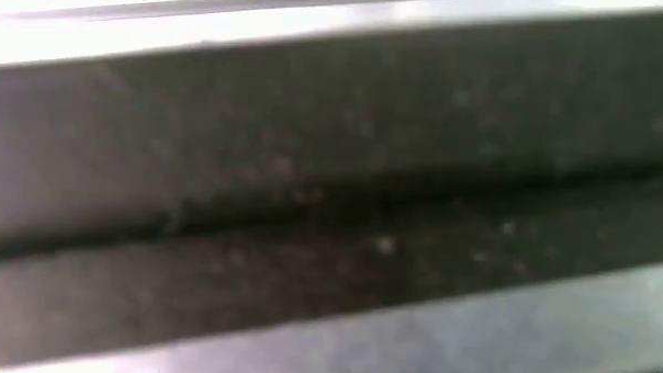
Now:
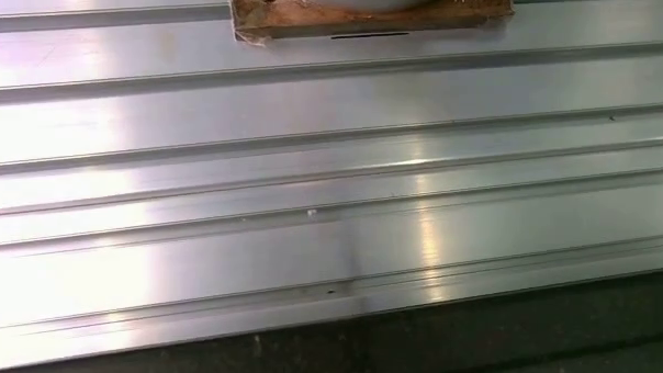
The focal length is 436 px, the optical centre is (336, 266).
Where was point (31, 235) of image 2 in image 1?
out of view
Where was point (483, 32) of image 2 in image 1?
out of view
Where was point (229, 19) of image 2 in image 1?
out of view
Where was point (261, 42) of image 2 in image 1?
out of view
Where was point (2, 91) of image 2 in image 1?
out of view
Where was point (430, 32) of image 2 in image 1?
out of view
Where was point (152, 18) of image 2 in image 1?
out of view
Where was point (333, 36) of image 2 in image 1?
out of view
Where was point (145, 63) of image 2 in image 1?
out of view
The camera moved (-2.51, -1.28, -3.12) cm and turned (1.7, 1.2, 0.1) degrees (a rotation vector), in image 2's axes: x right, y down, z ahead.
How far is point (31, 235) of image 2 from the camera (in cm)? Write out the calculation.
Match in image 1: out of view, so can't triangulate
Depth by eye: about 21.2 cm
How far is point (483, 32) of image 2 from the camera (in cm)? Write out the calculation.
Match in image 1: out of view, so can't triangulate
Depth by eye: about 24.9 cm
